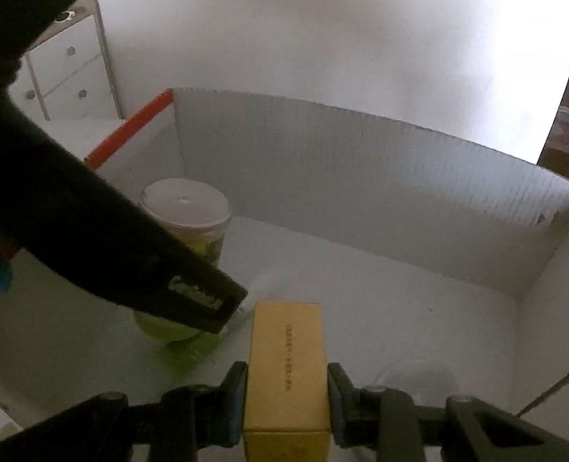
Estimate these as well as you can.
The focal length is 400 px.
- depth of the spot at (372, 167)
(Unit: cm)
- approximately 23.2 cm
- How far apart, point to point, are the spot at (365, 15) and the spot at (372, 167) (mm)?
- approximately 761 mm
